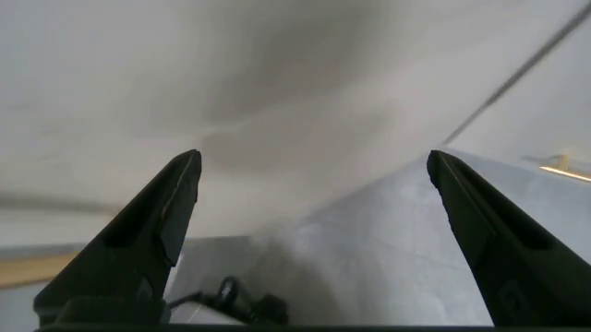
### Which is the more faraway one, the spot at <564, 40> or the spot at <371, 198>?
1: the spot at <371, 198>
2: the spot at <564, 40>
1

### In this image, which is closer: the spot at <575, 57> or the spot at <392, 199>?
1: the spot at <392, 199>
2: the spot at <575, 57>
2

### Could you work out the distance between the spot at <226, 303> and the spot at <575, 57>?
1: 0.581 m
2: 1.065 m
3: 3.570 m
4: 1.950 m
1

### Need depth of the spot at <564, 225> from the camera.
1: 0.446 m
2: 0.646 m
2

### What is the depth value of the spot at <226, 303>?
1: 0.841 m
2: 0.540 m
2

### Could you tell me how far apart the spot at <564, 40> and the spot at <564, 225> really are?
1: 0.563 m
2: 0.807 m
1

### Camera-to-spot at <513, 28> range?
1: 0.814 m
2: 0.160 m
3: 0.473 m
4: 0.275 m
4

